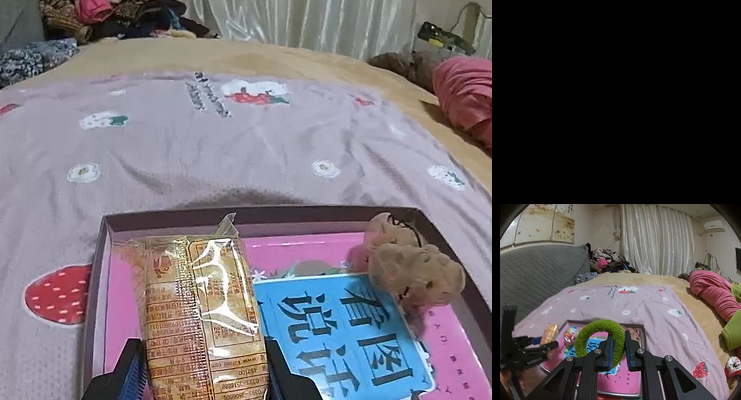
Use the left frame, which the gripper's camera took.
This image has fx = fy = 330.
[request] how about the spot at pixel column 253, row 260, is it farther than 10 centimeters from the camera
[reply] yep
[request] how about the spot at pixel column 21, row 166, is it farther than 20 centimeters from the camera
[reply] yep
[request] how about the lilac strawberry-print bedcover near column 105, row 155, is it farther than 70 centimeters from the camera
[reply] nope
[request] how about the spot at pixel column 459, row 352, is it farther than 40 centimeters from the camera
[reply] nope
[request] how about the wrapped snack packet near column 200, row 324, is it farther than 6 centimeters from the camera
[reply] yep
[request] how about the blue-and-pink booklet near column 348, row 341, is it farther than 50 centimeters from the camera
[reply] nope
